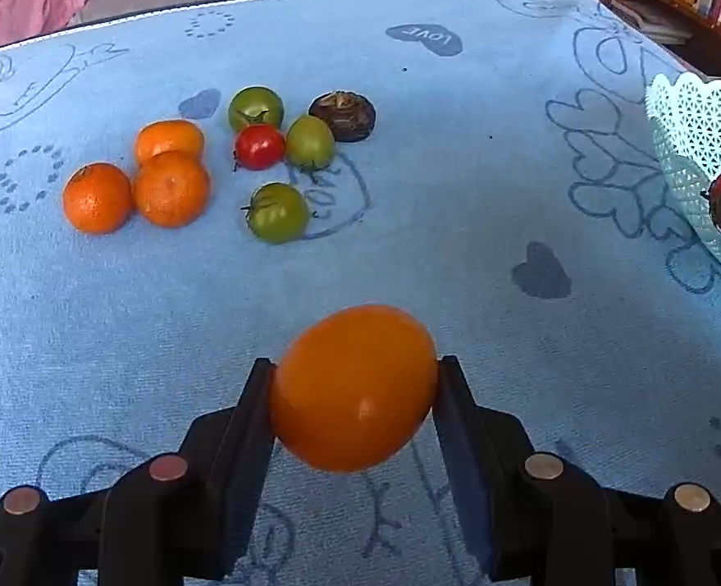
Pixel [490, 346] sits 22 cm from the camera.
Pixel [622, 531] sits 7 cm from the camera.
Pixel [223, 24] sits 43 cm from the camera.
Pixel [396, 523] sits 17 cm from the camera.
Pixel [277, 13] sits 45 cm from the camera.
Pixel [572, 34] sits 42 cm from the camera.
